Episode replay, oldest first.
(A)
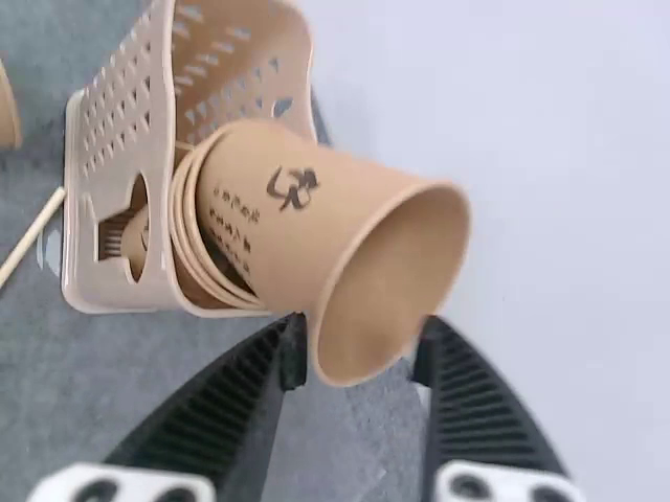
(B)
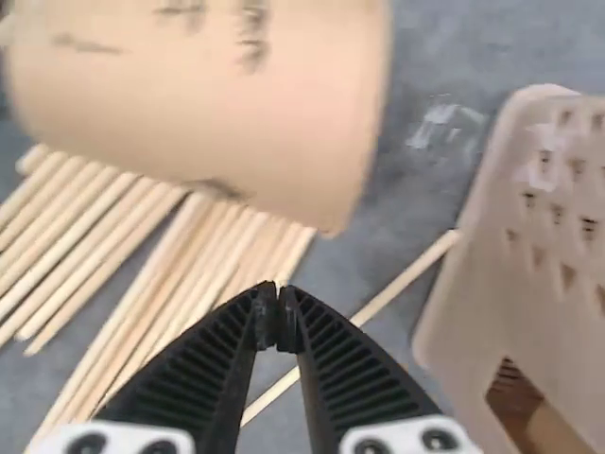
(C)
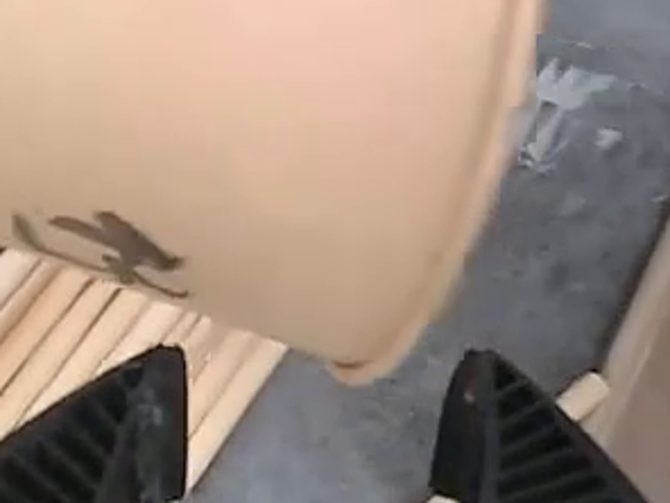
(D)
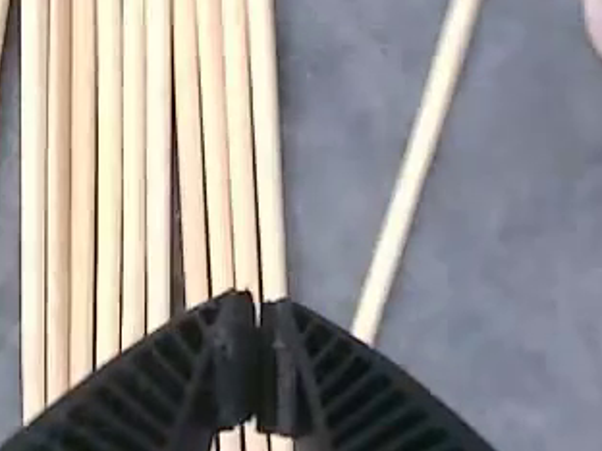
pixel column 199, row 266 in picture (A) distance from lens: 7.4 inches
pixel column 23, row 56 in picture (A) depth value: 11.4 inches
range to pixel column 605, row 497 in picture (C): 4.1 inches
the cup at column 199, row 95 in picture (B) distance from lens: 4.1 inches
